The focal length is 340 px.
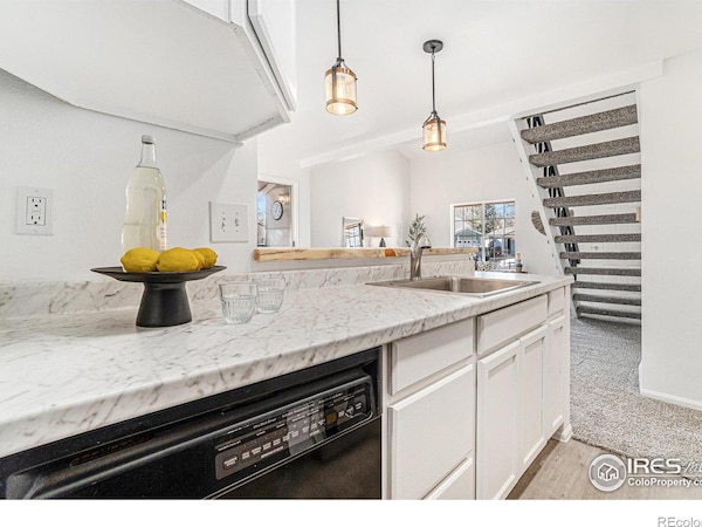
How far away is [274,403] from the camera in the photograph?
22.1 inches

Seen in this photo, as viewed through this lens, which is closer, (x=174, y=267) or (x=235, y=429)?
(x=235, y=429)

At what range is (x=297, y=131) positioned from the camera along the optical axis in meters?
4.76

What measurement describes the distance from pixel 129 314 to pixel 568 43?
3.19m

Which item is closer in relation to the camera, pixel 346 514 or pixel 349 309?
pixel 346 514

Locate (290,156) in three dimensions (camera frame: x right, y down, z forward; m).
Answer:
(-0.98, -1.75, 5.59)

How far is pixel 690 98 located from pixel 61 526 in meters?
3.40

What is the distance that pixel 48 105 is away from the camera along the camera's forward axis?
87 centimetres

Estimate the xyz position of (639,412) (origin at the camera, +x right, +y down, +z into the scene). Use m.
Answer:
(1.83, 0.95, 2.13)

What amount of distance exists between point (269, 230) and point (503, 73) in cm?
419

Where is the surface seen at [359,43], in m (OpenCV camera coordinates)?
(0.07, -1.70, 2.64)

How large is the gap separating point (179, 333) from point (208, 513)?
1.11ft

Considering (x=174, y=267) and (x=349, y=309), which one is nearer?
(x=174, y=267)

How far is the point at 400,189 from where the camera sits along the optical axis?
758 centimetres

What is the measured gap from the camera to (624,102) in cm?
414

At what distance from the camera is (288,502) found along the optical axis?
468 millimetres

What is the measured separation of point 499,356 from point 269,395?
2.80 feet

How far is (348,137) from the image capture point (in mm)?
4935

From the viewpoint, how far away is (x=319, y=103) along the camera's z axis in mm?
3906

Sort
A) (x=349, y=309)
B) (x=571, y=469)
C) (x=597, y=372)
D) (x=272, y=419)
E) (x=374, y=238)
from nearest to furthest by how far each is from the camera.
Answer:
(x=272, y=419) < (x=349, y=309) < (x=571, y=469) < (x=597, y=372) < (x=374, y=238)

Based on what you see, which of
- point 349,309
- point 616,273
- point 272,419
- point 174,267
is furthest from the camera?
point 616,273

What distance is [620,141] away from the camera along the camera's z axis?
2.83 meters

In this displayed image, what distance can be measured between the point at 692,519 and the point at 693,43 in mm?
3034
